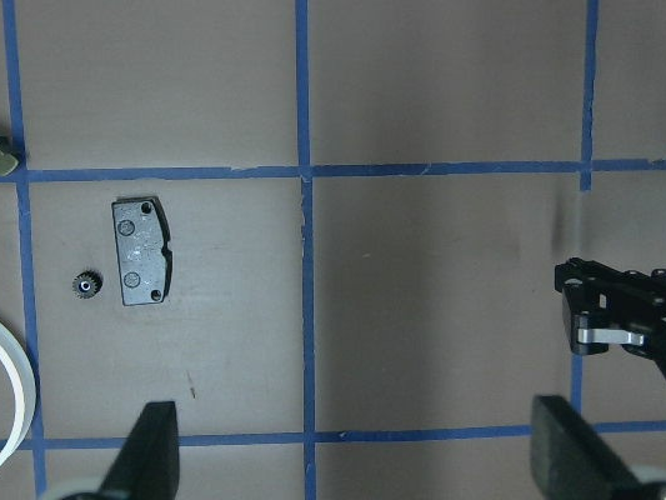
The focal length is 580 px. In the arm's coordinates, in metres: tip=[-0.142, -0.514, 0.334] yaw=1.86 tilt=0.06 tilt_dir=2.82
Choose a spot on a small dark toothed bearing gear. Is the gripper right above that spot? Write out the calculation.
Small dark toothed bearing gear: pixel (86, 284)
Spot straight below the gripper: (310, 243)
Offset right in the picture ≈ -0.192 m
Offset up in the picture ≈ -0.031 m
Picture right, in the arm's axes = (cos(yaw), sin(yaw)) = (cos(1.86), sin(1.86)) = (-0.285, 0.958)
Picture up, in the arm's axes = (-sin(yaw), cos(yaw)) = (-0.958, -0.285)
Move = offset right × picture right + offset up × picture up = -0.192 × (-0.285, 0.958) + (-0.031) × (-0.958, -0.285) = (0.084, -0.175) m
Goal = tip + move = (-0.142, -0.514) + (0.084, -0.175) = (-0.058, -0.689) m
Distance to move = √(0.084² + (-0.175)²) = 0.194 m
Lined up (within 0.02 m)? 0.194 ≥ 0.02, so no
